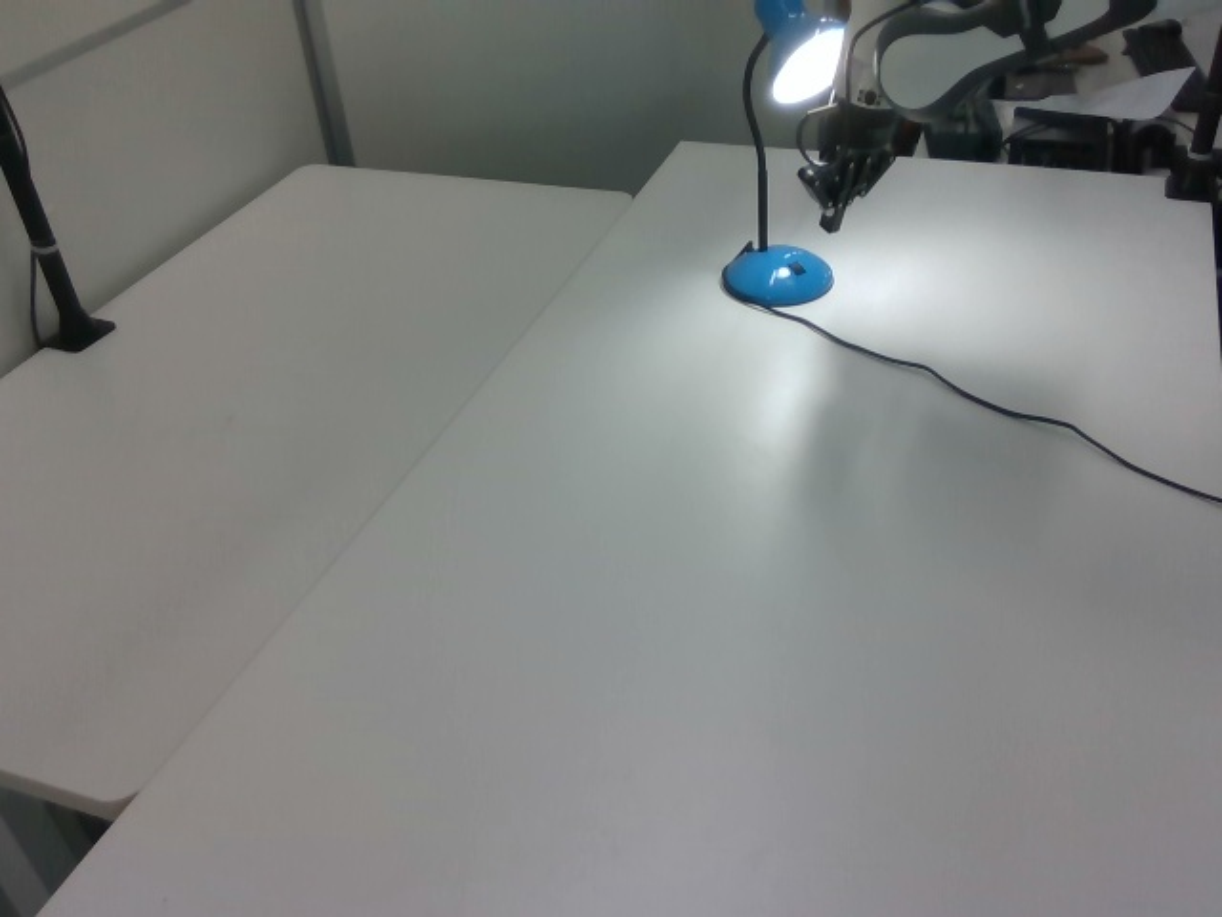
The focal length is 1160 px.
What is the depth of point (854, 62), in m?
1.194
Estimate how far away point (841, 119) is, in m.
1.251
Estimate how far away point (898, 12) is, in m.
1.139
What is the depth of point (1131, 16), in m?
0.957
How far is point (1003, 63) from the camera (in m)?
1.025
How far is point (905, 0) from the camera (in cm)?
113.0
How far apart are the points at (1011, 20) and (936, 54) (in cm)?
6.9
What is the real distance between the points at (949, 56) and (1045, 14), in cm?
8.7
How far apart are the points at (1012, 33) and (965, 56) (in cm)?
4.5
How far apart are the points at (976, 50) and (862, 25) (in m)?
0.175
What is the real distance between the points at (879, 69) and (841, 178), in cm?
22.2
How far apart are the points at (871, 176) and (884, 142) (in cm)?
8.1
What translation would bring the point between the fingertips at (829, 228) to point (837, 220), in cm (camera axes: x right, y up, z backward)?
0.5, 0.5, 2.1
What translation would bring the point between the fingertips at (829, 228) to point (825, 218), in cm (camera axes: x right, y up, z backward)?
-0.8, 0.7, 2.1
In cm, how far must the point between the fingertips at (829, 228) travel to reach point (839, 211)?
3.6
